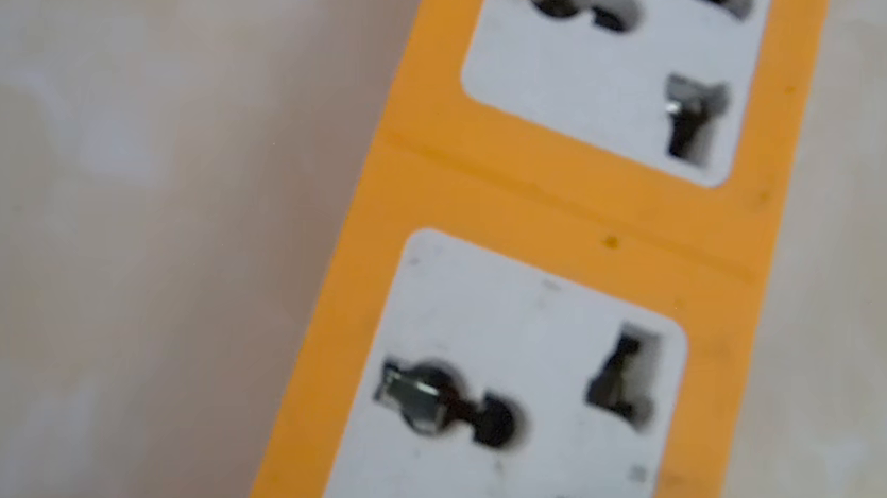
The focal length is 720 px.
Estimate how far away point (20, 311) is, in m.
0.10
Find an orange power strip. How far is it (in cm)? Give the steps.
Pixel: (522, 307)
Endpoints: (310, 328), (724, 470)
Apparent size = √((724 − 310)² + (470 − 328)²) = 438 px
Real size ≈ 4.5 cm
Depth = focal length × real size ÷ apparent size = 720 × 4.5 ÷ 438 = 7.4 cm
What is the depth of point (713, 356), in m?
0.08
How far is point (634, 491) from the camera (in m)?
0.07
